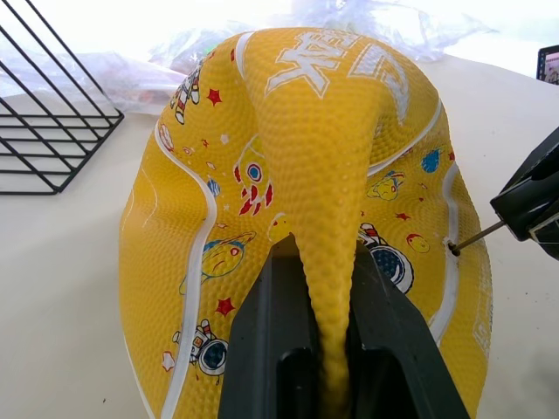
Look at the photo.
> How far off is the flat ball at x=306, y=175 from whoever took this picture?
I'd estimate 2.5 inches.
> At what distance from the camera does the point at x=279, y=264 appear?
Around 2.8 inches.
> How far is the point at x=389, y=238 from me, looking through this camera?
Depth: 4.6 inches.
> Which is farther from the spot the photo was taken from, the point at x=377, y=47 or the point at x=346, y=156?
The point at x=377, y=47 sits farther back.
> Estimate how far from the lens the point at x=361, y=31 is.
Estimated at 22.3 inches.
